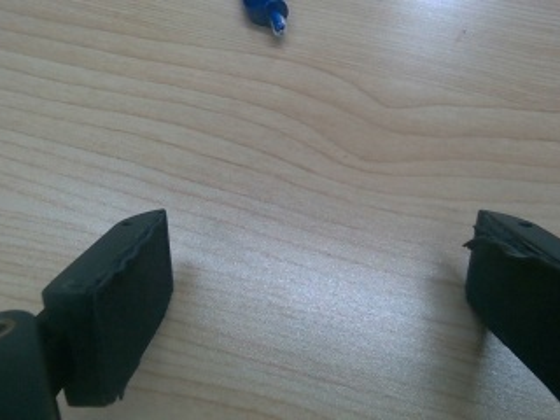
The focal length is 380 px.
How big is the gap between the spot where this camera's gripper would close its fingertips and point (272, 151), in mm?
32

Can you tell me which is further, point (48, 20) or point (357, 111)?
point (48, 20)

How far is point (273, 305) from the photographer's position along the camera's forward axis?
4.08 inches

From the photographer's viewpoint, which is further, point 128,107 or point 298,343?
point 128,107

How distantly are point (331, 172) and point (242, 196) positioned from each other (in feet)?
0.097

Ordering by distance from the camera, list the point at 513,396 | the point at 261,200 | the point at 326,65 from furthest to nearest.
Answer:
the point at 326,65
the point at 261,200
the point at 513,396

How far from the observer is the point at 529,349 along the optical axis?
7.4 centimetres

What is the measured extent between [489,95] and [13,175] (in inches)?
6.51

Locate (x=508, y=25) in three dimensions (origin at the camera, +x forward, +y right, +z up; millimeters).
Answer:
(152, 93, 75)

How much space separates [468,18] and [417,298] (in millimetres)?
123

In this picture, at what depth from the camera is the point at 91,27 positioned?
0.158m

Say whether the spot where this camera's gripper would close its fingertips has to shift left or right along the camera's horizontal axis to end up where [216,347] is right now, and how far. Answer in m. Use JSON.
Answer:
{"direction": "left", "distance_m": 0.027}

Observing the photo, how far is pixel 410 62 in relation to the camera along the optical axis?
0.144 metres

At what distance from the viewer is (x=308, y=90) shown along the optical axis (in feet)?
0.454

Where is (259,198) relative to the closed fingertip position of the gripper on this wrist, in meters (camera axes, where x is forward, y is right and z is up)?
(0.006, -0.017, 0.010)

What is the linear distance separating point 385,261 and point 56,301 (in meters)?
0.082

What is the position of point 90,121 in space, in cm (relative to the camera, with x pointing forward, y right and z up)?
(13.4, -6.6, 3.1)

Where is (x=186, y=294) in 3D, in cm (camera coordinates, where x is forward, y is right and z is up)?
(10.5, -2.6, -2.3)

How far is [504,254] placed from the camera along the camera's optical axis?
0.256 ft

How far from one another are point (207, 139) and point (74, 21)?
88 millimetres

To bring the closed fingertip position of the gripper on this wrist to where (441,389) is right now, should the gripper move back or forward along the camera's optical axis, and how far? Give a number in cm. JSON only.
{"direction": "back", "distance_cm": 1.9}

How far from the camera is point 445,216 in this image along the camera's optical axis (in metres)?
0.114

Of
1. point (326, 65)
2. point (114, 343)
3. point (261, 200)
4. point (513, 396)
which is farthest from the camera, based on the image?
point (326, 65)

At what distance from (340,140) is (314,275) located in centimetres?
4.8

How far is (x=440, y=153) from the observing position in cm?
12.5

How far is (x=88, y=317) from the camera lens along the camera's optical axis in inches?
2.19

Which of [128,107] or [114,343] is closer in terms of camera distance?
[114,343]
